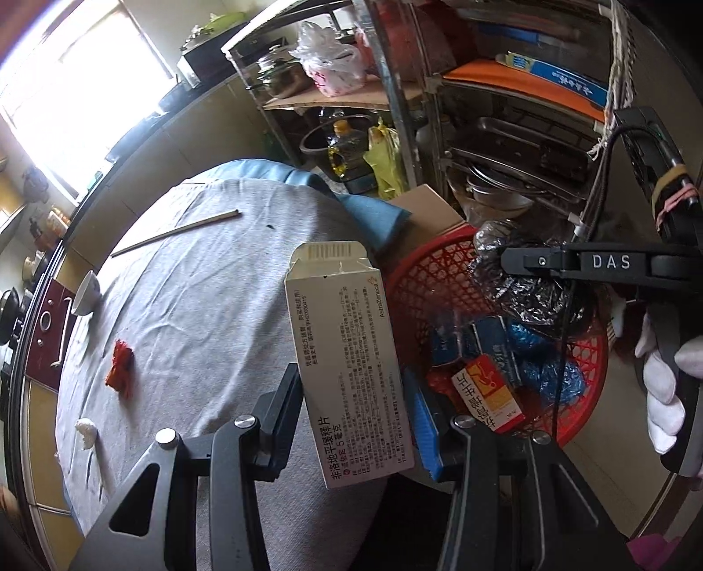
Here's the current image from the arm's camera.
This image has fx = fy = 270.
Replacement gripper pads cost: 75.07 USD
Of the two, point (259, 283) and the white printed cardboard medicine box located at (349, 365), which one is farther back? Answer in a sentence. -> Of point (259, 283) and the white printed cardboard medicine box located at (349, 365), the more distant from the viewpoint is point (259, 283).
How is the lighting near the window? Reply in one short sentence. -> The window is overexposed and glows bright white.
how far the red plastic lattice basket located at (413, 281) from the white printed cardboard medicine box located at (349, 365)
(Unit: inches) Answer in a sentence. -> The distance of the red plastic lattice basket located at (413, 281) from the white printed cardboard medicine box located at (349, 365) is about 7.5 inches.
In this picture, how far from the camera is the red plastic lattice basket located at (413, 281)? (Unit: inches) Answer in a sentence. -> The depth of the red plastic lattice basket located at (413, 281) is 11.3 inches.
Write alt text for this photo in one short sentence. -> A gripper holds a white printed box between a cloth-covered table and a red basket in a kitchen.
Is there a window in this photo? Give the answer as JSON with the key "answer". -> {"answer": "yes"}
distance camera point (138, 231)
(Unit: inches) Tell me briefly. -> In camera coordinates, point (138, 231) has a depth of 19.7 inches.
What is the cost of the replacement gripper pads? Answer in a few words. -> 75.07 USD
